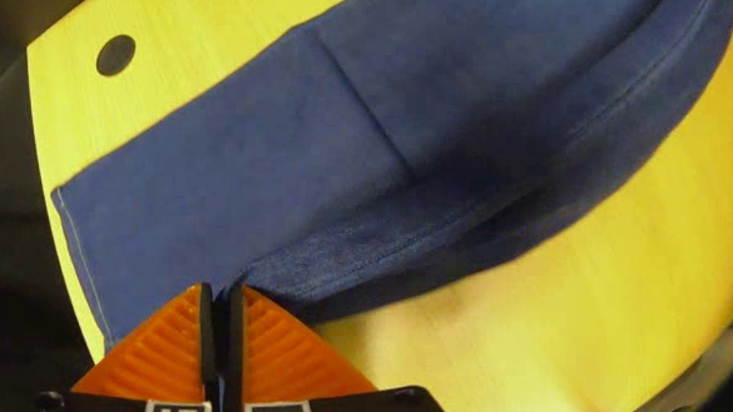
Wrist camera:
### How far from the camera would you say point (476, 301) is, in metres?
0.257m, roughly.

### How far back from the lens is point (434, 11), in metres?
Approximately 0.285m.

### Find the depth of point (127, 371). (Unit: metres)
0.083m, roughly.

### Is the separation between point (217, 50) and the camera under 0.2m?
No.

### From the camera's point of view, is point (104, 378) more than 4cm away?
Yes.

